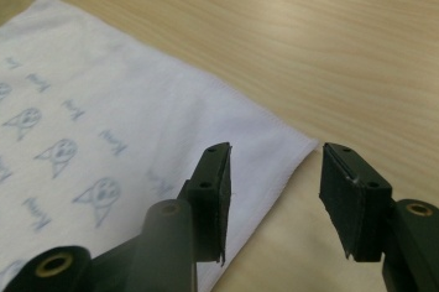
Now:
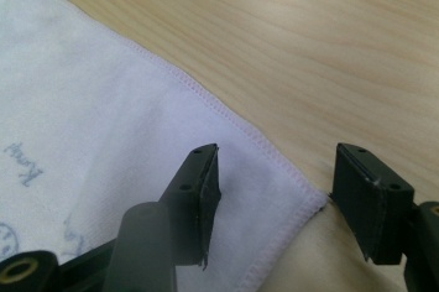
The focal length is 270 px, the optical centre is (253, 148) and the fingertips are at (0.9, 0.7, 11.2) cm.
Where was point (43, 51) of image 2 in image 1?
[114, 69]
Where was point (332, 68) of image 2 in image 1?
[331, 72]
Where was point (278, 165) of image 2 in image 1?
[286, 133]
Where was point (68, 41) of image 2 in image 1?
[131, 61]
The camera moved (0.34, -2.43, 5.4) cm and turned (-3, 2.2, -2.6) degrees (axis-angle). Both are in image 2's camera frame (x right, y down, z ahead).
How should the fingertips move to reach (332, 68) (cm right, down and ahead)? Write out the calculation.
Same point in image 1: (331, 72)
Lens distortion: small
Without the rotation = (331, 72) rotated by (3, -2.2, 2.6) degrees = (325, 61)
Disparity in x = 325 - 332 = -7 px, too small to triangulate
Depth by eye ~ 14.5 cm
Right of the camera = (x - centre x) * depth / focal length = (332 - 253) * 14.5 / 270 = 4.2 cm
Down from the camera = (y - centre y) * depth / focal length = (68 - 148) * 14.5 / 270 = -4.3 cm
Offset = (right, down, depth) - fingertips = (4.2, -4.3, 14.5) - (0.9, 0.7, 11.2) = (3.3, -5.0, 3.3) cm
Would the fingertips close on that exact spot? no
